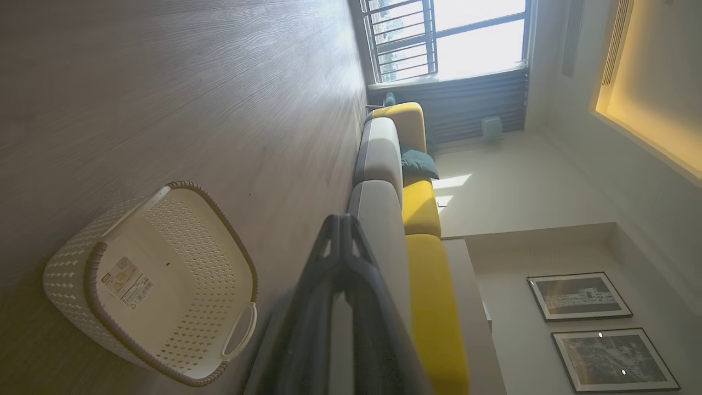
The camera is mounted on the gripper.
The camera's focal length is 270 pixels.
Question: Tell me the distance from the camera to the label sticker at 128,284. Answer in a sentence.
Answer: The image puts the label sticker at 128,284 at a depth of 43.8 centimeters.

Question: What would the label sticker at 128,284 measure tip to tip? Answer in a sentence.
Answer: The physical length of the label sticker at 128,284 comes to roughly 7.7 centimeters.

Question: Find which of the basket at 149,276 and the yellow cushion at 420,212 lies farther from the camera. Answer in a sentence.
Answer: As for the basket at 149,276 and the yellow cushion at 420,212, the farther away is the yellow cushion.

